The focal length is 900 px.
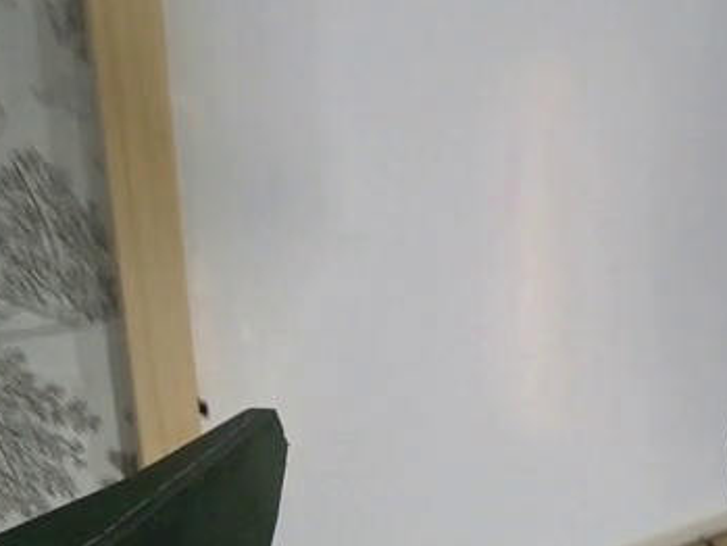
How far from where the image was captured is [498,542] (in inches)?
12.23

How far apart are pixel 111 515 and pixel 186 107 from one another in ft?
0.504

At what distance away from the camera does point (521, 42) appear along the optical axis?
0.870ft

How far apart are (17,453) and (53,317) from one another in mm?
37

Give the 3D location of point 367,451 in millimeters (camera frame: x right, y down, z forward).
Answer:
(2, 56, 282)

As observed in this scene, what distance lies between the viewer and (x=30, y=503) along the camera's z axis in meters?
0.251

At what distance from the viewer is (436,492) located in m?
0.296

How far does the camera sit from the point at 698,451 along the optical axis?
336 millimetres

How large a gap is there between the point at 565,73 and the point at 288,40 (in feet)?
0.283

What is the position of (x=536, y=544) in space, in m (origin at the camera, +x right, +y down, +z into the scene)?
(0.063, 0.099, 0.317)

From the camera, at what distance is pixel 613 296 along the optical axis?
30.1 centimetres

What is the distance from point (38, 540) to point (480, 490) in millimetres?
223

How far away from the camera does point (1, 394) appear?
0.791 feet

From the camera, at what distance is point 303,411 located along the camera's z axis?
27.1 cm

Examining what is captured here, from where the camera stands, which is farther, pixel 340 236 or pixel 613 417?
pixel 613 417

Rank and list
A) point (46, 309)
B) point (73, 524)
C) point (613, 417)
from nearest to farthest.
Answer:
point (73, 524), point (46, 309), point (613, 417)

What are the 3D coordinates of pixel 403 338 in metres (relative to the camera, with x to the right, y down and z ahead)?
(0.013, 0.020, 0.277)

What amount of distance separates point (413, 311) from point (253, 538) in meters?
0.148

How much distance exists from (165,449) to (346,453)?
0.055 metres

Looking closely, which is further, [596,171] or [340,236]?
[596,171]

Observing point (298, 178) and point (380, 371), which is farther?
point (380, 371)

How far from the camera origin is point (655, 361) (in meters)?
0.316

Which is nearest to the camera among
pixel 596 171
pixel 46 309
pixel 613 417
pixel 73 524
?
pixel 73 524
